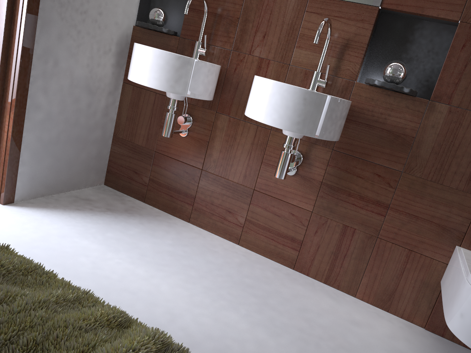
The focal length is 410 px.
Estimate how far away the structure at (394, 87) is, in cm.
175.3
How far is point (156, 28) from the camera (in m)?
2.197
